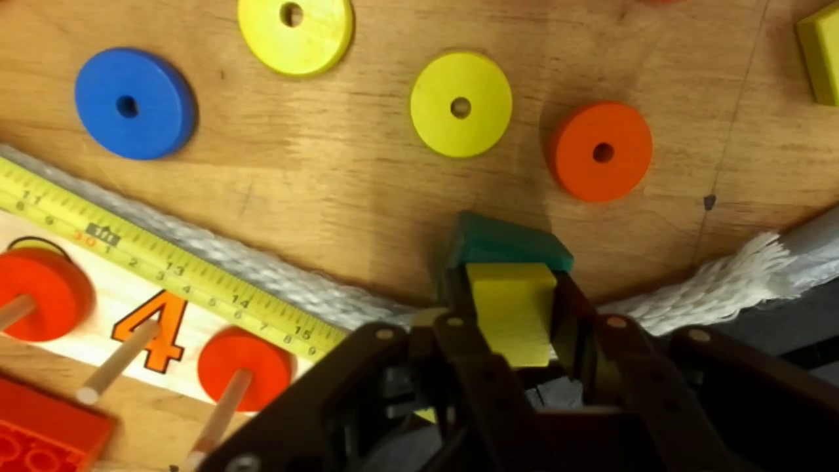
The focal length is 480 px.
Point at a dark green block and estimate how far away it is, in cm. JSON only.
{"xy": [505, 241], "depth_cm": 17.1}
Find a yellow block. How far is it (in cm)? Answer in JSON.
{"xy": [514, 314], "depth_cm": 15.5}
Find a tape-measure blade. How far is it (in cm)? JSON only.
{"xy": [164, 261], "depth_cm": 17.3}
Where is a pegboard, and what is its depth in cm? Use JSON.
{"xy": [108, 283], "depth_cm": 18.8}
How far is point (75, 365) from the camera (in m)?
0.215
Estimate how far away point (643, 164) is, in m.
0.174
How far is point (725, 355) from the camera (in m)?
0.112
